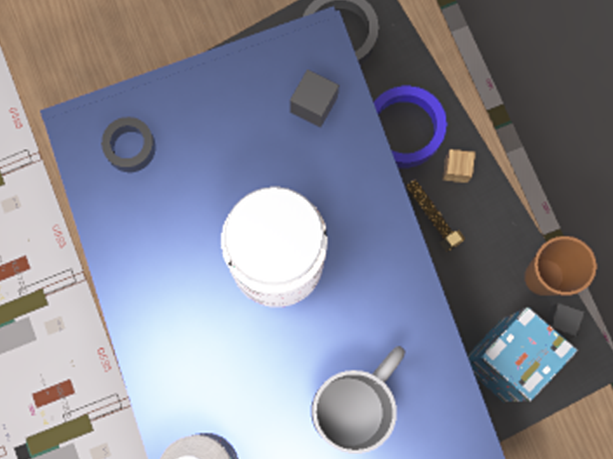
- Give me the depth of the cup @ (x=561, y=268).
- around 1093 mm
- The jar @ (x=276, y=246) or pixel (x=220, y=211), farther from camera?
- pixel (x=220, y=211)
- Pixel (x=596, y=305) and the mug @ (x=357, y=407): which one is nearer to the camera?
- the mug @ (x=357, y=407)
- depth of pixel (x=469, y=355)
- around 1056 mm
- For my depth test, please say which of pixel (x=265, y=216) and pixel (x=572, y=322) is the farther object.
- pixel (x=572, y=322)
- Where along the depth axis is pixel (x=417, y=185), counting from the camera?
- around 1101 mm
